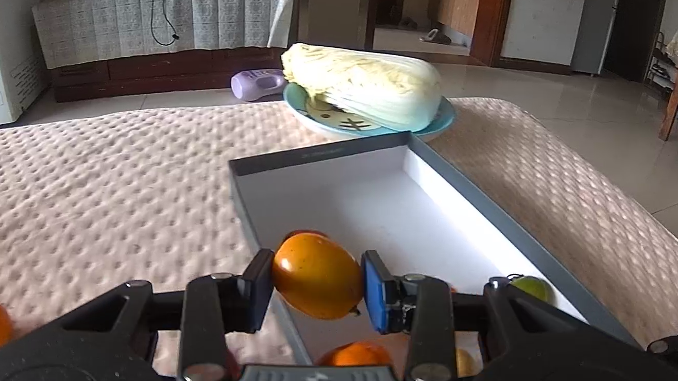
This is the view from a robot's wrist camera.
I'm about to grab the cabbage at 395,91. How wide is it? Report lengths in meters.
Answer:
0.074 meters
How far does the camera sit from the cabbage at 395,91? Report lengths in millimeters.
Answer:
402 millimeters
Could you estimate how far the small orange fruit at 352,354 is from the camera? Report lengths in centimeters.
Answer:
16.9 centimeters
